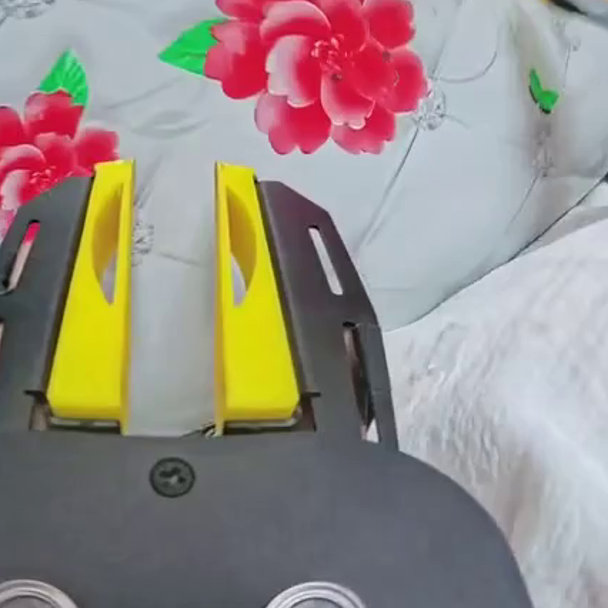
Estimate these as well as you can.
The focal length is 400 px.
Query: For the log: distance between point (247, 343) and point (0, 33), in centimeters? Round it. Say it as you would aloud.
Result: twenty-three centimetres
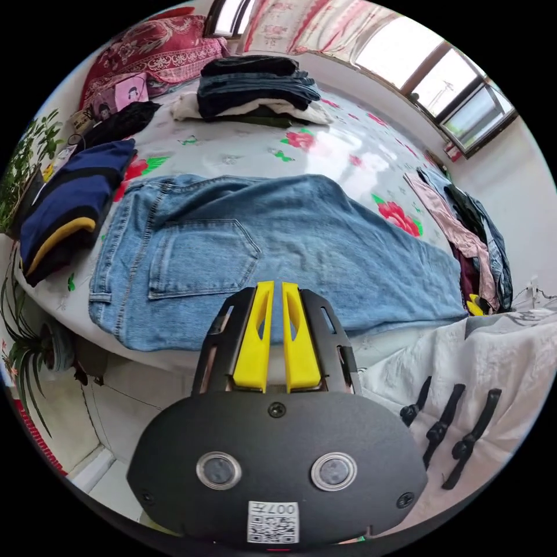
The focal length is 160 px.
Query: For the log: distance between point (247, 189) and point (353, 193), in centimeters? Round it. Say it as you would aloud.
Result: thirty-two centimetres
